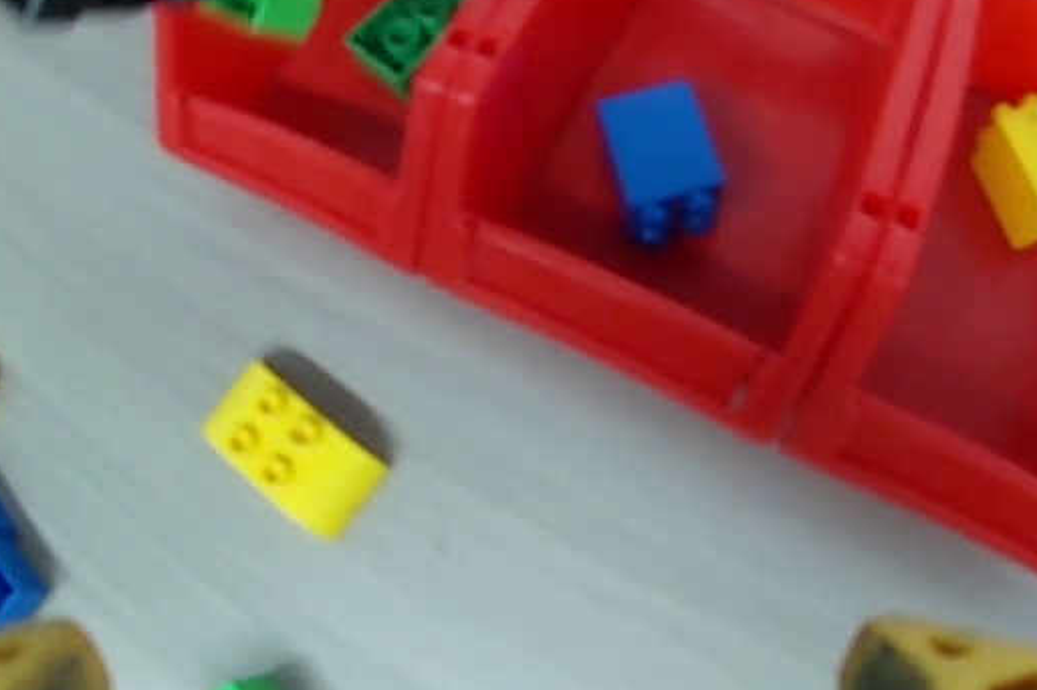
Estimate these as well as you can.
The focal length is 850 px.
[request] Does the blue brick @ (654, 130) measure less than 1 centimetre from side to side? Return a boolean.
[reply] False
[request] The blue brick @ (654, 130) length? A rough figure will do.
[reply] 5 centimetres.
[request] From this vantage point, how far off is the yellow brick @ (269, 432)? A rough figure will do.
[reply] 27 centimetres.
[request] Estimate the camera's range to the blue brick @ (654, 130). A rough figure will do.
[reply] 26 centimetres.
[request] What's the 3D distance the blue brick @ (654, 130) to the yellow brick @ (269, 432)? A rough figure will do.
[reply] 16 centimetres.
